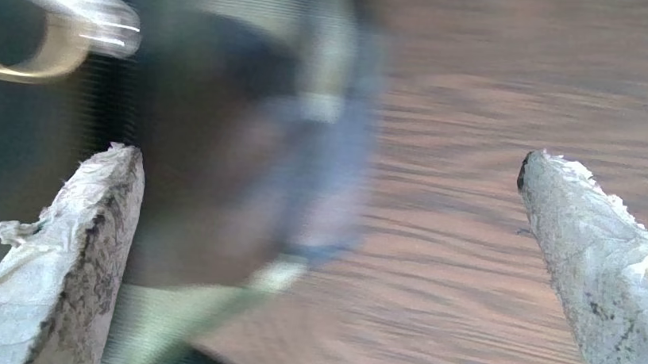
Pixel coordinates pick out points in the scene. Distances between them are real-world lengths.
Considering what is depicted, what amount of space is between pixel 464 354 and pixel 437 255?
0.051 meters

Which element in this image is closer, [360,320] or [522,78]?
[522,78]

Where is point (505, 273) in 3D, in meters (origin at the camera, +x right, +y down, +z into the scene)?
(0.084, 0.043, 0.243)

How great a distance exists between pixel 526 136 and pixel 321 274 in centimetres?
13.0

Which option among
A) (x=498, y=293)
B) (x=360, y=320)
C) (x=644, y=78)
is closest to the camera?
(x=644, y=78)

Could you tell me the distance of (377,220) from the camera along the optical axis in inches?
10.63

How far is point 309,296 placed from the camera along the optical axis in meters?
0.296

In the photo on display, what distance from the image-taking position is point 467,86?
242 mm

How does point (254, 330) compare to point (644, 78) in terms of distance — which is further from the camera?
point (254, 330)

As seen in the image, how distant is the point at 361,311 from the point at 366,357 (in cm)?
2.6

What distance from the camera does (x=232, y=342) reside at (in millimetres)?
328

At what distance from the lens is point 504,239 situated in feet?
0.793

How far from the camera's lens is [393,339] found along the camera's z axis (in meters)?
0.274

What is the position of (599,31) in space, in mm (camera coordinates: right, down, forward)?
(110, -60, 214)

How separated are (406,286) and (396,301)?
10 millimetres

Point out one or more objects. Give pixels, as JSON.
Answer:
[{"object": "metal zipper ring", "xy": [9, 43]}]

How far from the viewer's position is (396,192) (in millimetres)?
264

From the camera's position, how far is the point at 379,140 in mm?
265
